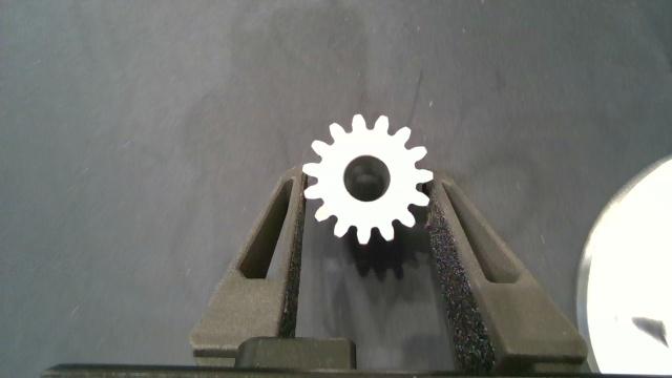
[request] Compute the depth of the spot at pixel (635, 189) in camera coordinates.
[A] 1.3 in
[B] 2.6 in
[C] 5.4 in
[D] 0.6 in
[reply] C
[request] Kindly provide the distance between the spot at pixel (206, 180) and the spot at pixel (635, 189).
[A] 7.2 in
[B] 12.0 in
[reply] A
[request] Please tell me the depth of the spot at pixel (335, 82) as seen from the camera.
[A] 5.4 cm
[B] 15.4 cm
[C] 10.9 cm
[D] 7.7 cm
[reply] B
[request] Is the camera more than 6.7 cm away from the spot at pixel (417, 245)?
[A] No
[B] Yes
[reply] B
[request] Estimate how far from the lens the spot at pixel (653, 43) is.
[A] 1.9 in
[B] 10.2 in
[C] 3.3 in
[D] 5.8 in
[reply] D
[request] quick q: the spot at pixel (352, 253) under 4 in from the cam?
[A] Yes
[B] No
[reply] B
